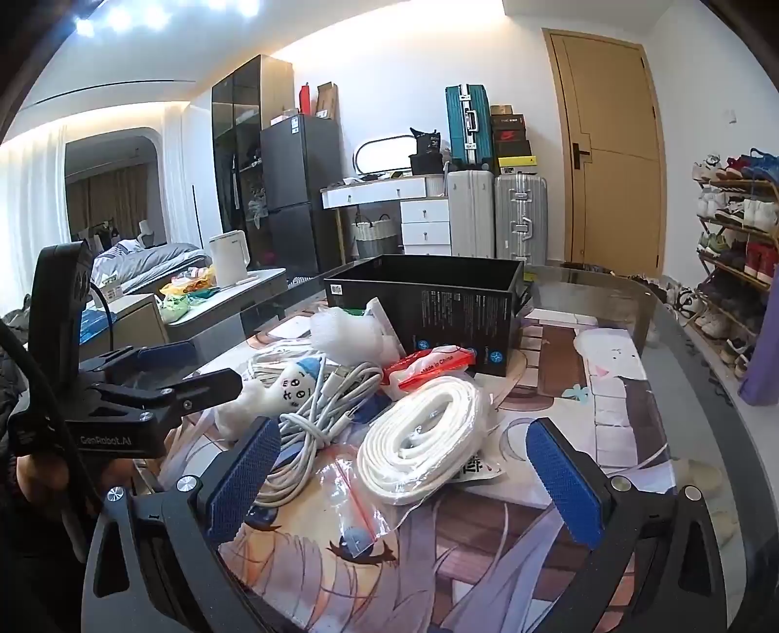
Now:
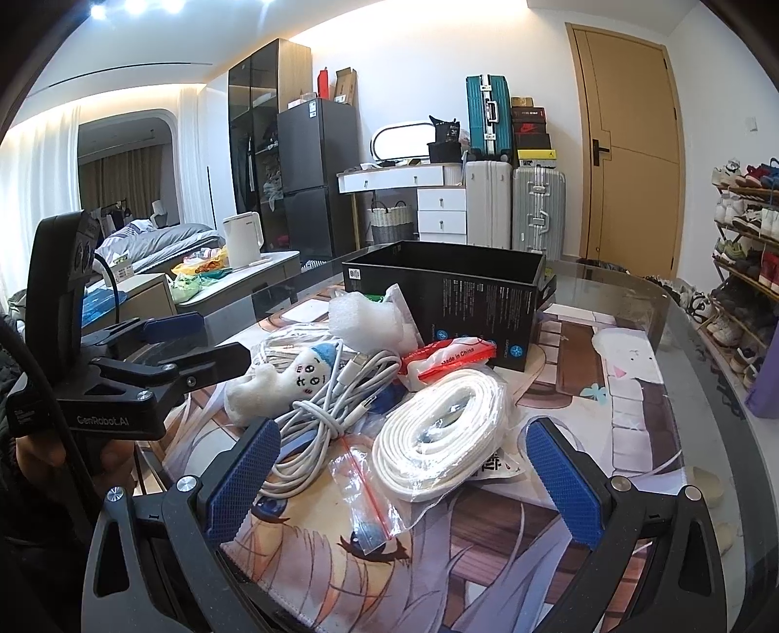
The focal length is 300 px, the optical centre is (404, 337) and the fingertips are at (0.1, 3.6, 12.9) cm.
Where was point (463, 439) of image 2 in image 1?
[442, 443]
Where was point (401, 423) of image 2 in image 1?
[383, 431]
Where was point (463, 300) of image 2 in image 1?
[441, 310]
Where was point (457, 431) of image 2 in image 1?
[436, 436]
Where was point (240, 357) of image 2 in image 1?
[232, 383]
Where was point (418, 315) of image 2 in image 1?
[398, 327]
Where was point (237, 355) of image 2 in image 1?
[229, 380]
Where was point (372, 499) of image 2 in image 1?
[358, 504]
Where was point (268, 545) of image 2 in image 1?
[261, 552]
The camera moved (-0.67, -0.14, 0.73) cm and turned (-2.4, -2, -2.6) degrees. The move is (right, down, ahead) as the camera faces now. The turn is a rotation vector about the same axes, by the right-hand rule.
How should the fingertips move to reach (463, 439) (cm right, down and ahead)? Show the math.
Match in image 1: (442, 443)
Lens distortion: too large to triangulate
Depth ≈ 13.1 cm
Right of the camera ≈ 2.7 cm
Down from the camera ≈ 4.7 cm
Offset = (right, down, depth) - fingertips = (2.7, 4.7, 13.1) - (0.1, 3.6, 12.9) = (2.6, 1.1, 0.2) cm
Between the fingers? maybe
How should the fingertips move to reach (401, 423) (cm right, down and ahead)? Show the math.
Match in image 1: (383, 431)
Lens distortion: too large to triangulate
Depth ≈ 15.7 cm
Right of the camera ≈ -0.1 cm
Down from the camera ≈ 4.7 cm
Offset = (right, down, depth) - fingertips = (-0.1, 4.7, 15.7) - (0.1, 3.6, 12.9) = (-0.2, 1.1, 2.8) cm
Between the fingers? no
